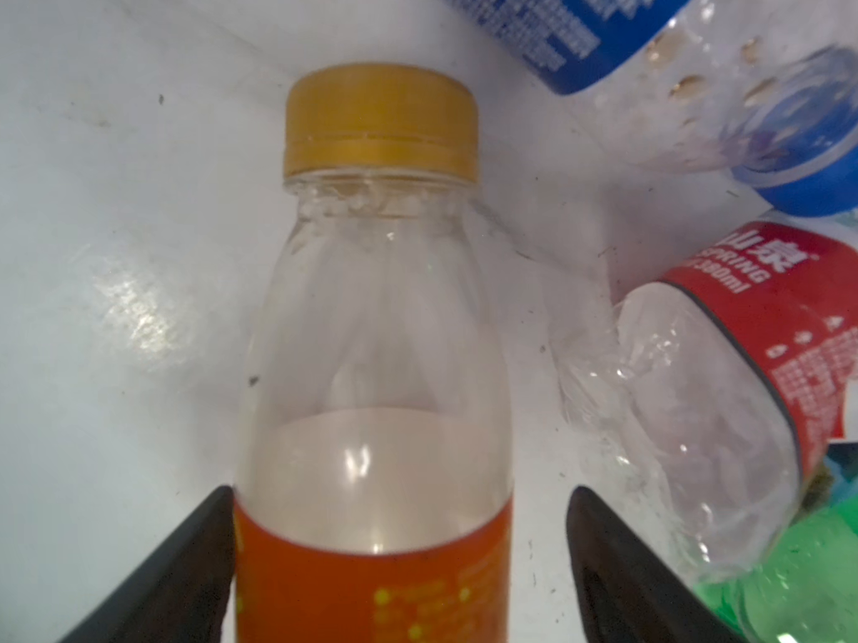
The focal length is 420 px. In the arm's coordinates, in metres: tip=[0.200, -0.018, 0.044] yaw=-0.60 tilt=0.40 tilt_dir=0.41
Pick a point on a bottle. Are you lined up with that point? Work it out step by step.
Bottle: pixel (703, 22)
Spot straight below the gripper: (381, 447)
Offset right in the picture ≈ 0.044 m
Offset up in the picture ≈ 0.090 m
Picture right, in the arm's axes = (cos(yaw), sin(yaw)) = (cos(-0.60), sin(-0.60)) = (0.825, -0.565)
Picture up, in the arm's axes = (-sin(yaw), cos(yaw)) = (0.565, 0.825)
Move = offset right · picture right + offset up · picture up = 0.044 · (0.825, -0.565) + 0.090 · (0.565, 0.825) = (0.087, 0.049) m
Target = tip + move = (0.200, -0.018) + (0.087, 0.049) = (0.287, 0.031) m
Distance to move = √(0.087² + 0.049²) = 0.100 m
Lined up (within 0.02 m)? 0.100 ≥ 0.02, so no
